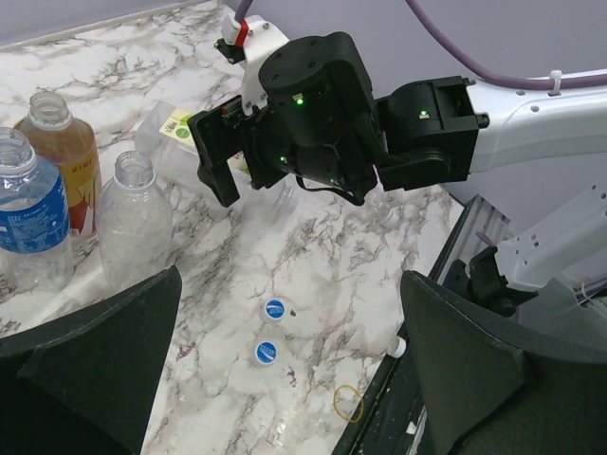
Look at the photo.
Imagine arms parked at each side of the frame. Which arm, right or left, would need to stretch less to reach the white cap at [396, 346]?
right

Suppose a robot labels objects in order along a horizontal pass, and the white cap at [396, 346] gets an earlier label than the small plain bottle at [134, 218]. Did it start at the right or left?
right

